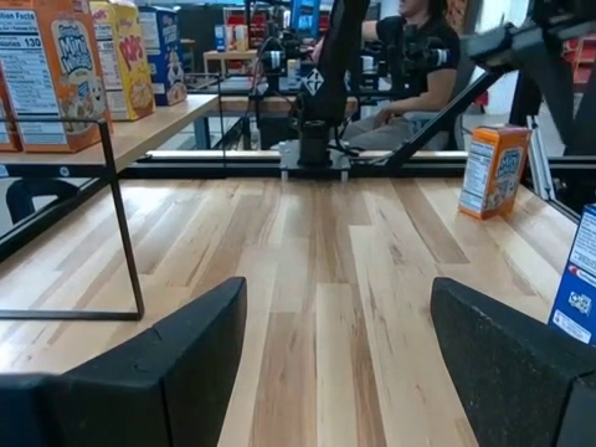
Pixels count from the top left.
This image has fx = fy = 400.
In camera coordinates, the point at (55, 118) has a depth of 29 centimetres.
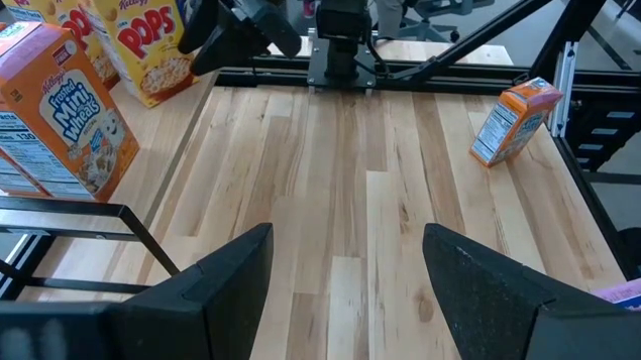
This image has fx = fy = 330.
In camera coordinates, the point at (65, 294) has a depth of 38 centimetres.
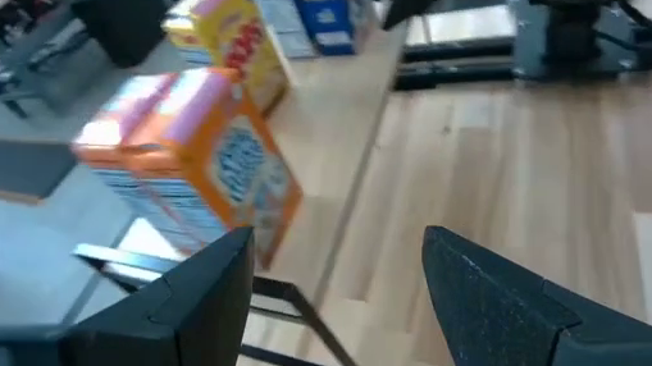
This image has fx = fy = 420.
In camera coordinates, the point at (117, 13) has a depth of 293 centimetres.
